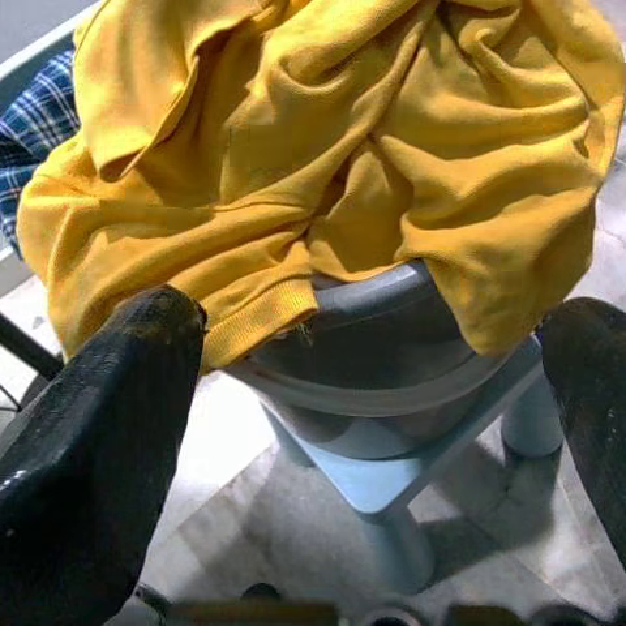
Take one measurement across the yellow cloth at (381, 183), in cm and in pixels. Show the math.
Physical span ≈ 28.6 cm
Edges: (30, 183), (600, 183)
Span in pixels = 600 − 30 = 570 px
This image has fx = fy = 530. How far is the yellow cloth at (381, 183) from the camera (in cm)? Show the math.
Depth = focal length × physical span ÷ span in pixels = 530 × 28.6 ÷ 570 = 26.6 cm
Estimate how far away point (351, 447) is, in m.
0.499
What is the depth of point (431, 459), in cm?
51.0
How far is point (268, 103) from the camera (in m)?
0.248
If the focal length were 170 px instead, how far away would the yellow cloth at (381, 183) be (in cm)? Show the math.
Depth = focal length × physical span ÷ span in pixels = 170 × 28.6 ÷ 570 = 8.5 cm
